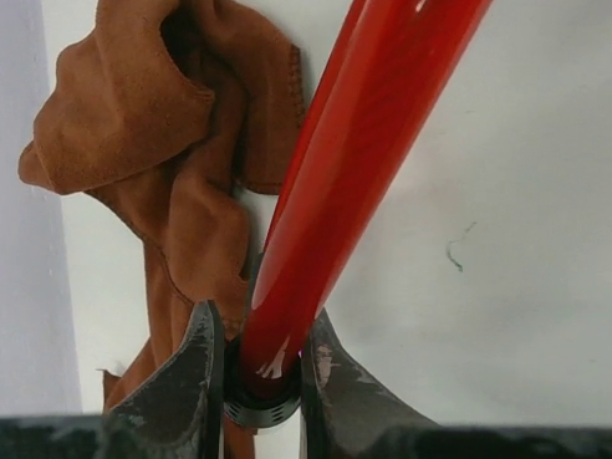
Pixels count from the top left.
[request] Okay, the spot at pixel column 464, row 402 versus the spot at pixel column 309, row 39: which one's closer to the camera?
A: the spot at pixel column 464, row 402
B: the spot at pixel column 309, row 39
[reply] A
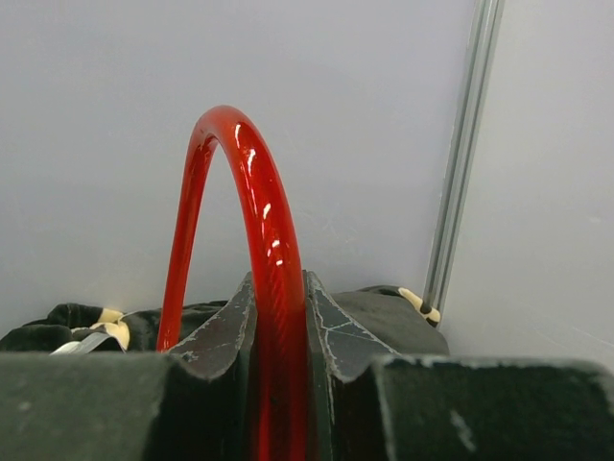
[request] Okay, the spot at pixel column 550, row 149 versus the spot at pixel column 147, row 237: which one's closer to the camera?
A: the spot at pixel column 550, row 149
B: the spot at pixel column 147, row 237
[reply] B
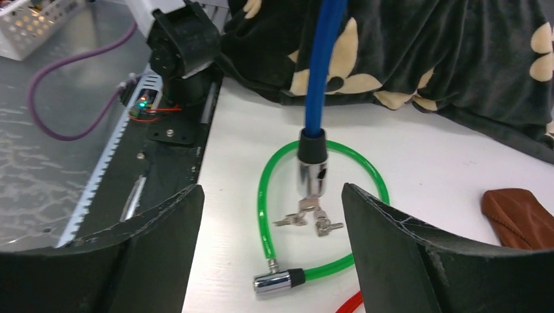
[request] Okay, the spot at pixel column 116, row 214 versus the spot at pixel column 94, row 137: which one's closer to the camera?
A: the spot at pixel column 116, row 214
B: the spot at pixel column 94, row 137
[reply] A
